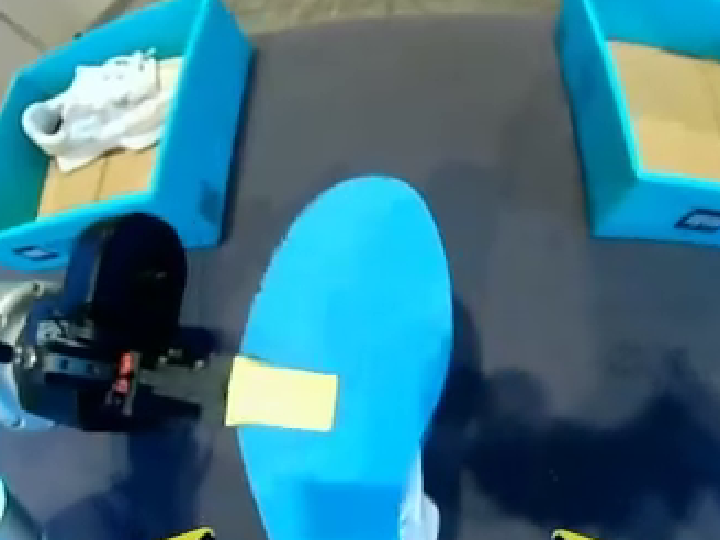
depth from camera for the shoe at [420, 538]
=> roughly 0.35 metres
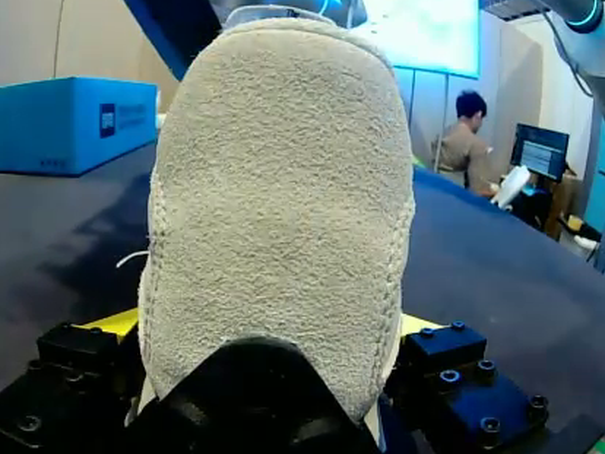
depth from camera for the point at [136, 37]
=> roughly 2.01 metres
